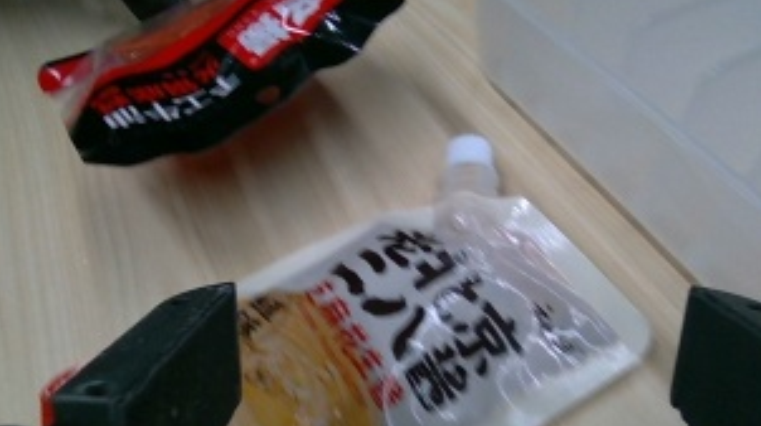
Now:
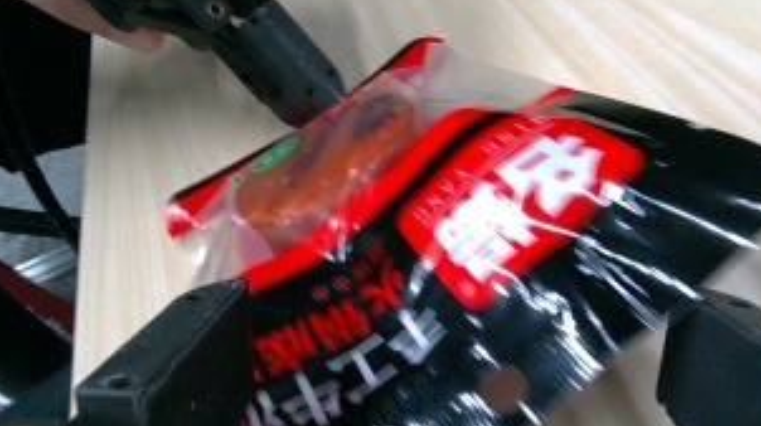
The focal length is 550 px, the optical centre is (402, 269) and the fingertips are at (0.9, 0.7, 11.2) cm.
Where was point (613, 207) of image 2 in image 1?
[327, 19]
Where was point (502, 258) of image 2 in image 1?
[273, 46]
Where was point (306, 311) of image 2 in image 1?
[160, 81]
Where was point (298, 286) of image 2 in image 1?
[155, 73]
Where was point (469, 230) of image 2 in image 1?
[256, 35]
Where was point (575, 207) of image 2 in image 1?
[310, 21]
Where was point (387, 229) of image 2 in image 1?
[211, 44]
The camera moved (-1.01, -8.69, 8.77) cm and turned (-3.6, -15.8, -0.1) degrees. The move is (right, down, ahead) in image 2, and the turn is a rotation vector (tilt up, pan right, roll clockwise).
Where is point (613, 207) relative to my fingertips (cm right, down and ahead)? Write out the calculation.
In image 1: (327, 19)
Lens distortion: small
Corrected for the turn = (327, 19) rotated by (3.6, 15.8, 0.1) degrees = (480, -24)
Parallax in y = -24 − 207 = -231 px
Pixels from centre = -24 − 269 = -293 px
Depth = (focal length × move down − pixels from centre × move ahead) / parallax = (550 × (-8.69) − (-293) × 8.77) / (-231) = (-4779.5 − (-2569.61)) / (-231) = -2209.89 / (-231) = 9.6 cm
Right of the camera = (x − centre x) × depth / focal length = (613 − 402) × 9.6 / 550 = 3.7 cm
Down from the camera = (y − centre y) × depth / focal length = (207 − 269) × 9.6 / 550 = -1.1 cm
Offset = (right, down, depth) − fingertips = (3.7, -1.1, 9.6) − (0.9, 0.7, 11.2) = (2.8, -1.8, -1.6) cm
Would the fingertips close on that exact spot? no
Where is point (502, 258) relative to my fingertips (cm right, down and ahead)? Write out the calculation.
In image 1: (273, 46)
Lens distortion: small
Corrected for the turn = (273, 46) rotated by (3.6, 15.8, 0.1) degrees = (426, 11)
Parallax in y = 11 − 258 = -247 px
Pixels from centre = 11 − 269 = -258 px
Depth = (focal length × move down − pixels from centre × move ahead) / parallax = (550 × (-8.69) − (-258) × 8.77) / (-247) = (-4779.5 − (-2262.66)) / (-247) = -2516.84 / (-247) = 10.2 cm
Right of the camera = (x − centre x) × depth / focal length = (502 − 402) × 10.2 / 550 = 1.9 cm
Down from the camera = (y − centre y) × depth / focal length = (258 − 269) × 10.2 / 550 = -0.2 cm
Offset = (right, down, depth) − fingertips = (1.9, -0.2, 10.2) − (0.9, 0.7, 11.2) = (1.0, -0.9, -1.0) cm
Would the fingertips close on that exact spot? maybe
